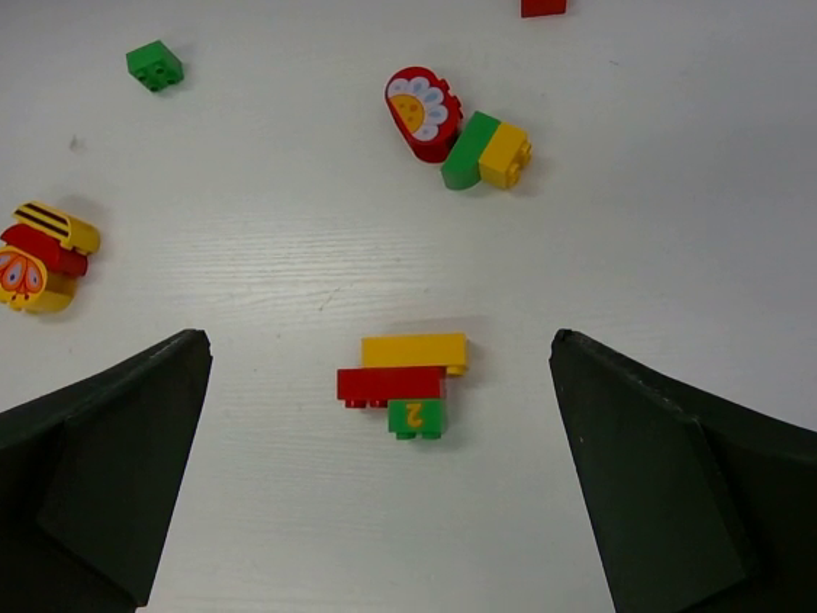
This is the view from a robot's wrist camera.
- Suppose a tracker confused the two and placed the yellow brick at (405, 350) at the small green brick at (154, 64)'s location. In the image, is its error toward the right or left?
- left
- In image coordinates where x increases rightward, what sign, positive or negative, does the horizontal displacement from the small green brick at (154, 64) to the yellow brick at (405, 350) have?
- positive
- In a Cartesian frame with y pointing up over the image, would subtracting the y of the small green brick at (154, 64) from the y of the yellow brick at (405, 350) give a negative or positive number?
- negative
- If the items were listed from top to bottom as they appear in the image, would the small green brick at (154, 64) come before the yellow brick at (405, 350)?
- yes
